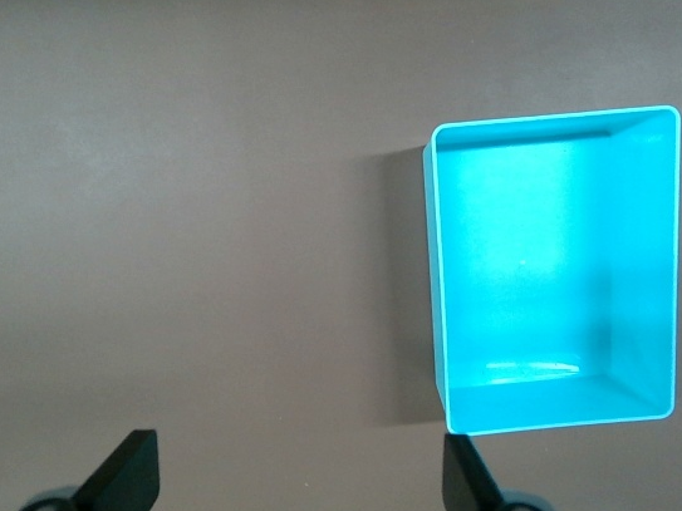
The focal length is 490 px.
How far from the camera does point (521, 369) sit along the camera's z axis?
0.609 metres

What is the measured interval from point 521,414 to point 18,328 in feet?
1.989

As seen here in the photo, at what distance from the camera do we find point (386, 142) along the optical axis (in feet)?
1.861

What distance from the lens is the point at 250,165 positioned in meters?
0.568

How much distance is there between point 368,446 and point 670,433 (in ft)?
1.282

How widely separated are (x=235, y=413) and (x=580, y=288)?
1.500ft

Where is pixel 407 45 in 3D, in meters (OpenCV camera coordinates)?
(0.075, -0.237, 0.553)

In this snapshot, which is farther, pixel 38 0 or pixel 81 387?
pixel 81 387

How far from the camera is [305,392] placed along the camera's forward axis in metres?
0.606

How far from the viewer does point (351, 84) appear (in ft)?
1.830

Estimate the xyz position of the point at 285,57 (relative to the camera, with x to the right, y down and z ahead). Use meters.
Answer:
(-0.063, -0.225, 0.553)

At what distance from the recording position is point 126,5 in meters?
0.542

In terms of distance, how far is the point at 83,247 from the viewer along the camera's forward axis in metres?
0.577

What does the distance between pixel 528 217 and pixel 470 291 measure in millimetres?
112

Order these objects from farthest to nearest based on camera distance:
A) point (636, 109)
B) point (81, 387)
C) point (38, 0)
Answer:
point (81, 387) → point (38, 0) → point (636, 109)

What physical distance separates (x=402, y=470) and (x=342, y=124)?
440 millimetres

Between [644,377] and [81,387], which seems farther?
[81,387]

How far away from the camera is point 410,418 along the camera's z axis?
2.013 feet

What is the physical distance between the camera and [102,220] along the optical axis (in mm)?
573

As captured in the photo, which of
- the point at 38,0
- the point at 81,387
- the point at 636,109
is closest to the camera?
the point at 636,109

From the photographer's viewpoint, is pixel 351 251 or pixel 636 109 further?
pixel 351 251

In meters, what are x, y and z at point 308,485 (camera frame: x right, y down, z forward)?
(-0.042, 0.299, 0.623)

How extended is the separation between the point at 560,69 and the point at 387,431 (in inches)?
18.95
